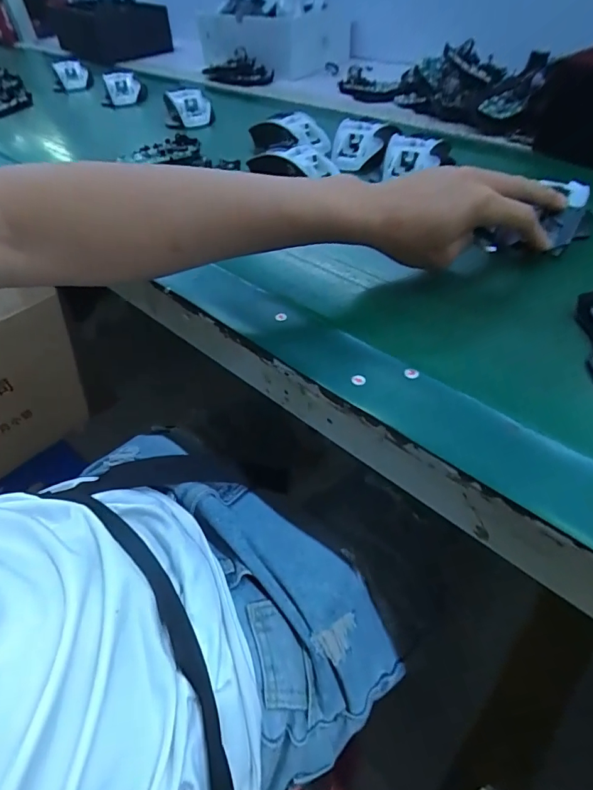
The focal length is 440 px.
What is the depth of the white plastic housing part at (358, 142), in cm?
52.1
